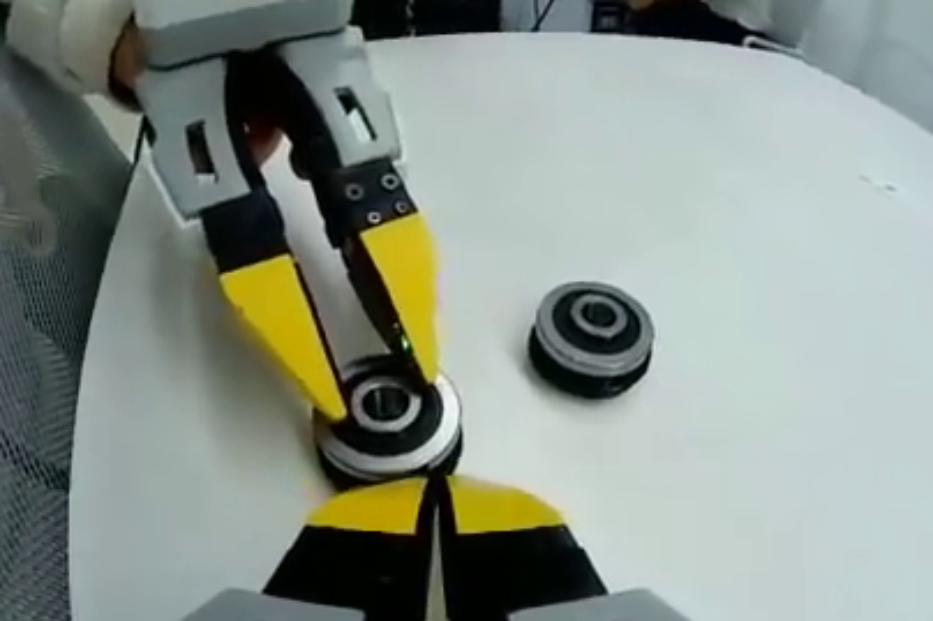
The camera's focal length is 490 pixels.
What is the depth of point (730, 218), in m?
0.243
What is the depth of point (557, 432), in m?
0.141
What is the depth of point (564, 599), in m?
0.061
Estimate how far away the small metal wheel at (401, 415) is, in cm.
13.1
